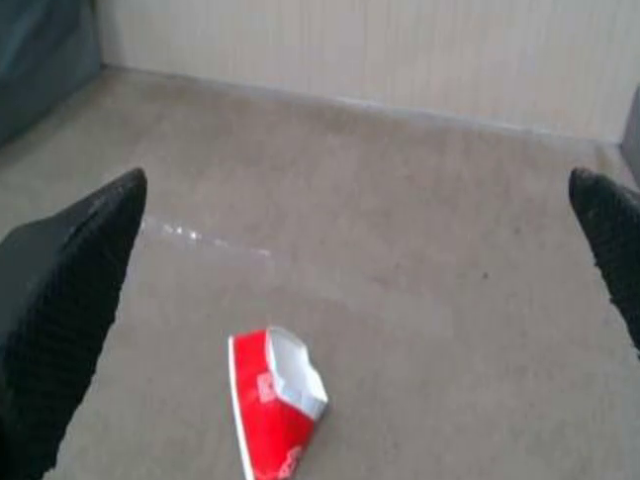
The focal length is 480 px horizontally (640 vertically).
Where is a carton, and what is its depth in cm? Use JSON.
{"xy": [274, 402], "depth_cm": 53.7}
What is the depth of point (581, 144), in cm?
99.4
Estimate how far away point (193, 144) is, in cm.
98.9
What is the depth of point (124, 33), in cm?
122.5
